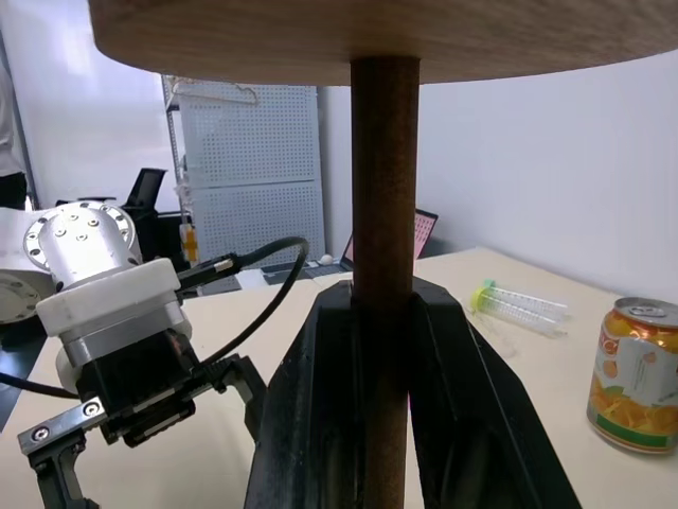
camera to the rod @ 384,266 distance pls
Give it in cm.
Its depth is about 7.9 cm.

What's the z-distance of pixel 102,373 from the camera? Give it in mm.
It's 176 mm away.

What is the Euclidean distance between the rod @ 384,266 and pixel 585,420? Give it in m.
Roughly 0.390 m.

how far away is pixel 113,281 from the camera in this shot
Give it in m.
That's 0.166 m.

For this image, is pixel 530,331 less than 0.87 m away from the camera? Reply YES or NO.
YES

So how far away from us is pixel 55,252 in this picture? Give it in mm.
About 215 mm.

